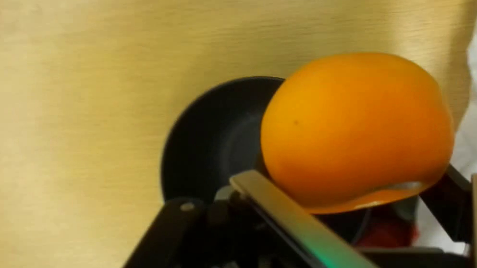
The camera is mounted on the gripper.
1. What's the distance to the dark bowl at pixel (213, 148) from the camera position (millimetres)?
The dark bowl at pixel (213, 148) is at a depth of 332 millimetres.
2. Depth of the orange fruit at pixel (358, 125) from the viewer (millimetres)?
The z-distance from the camera to the orange fruit at pixel (358, 125) is 119 millimetres.
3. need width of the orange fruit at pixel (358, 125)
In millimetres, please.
From the image, the width of the orange fruit at pixel (358, 125) is estimated at 70 millimetres.
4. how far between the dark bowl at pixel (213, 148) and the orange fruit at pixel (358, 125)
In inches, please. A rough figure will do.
The Euclidean distance from the dark bowl at pixel (213, 148) to the orange fruit at pixel (358, 125) measures 9 inches.
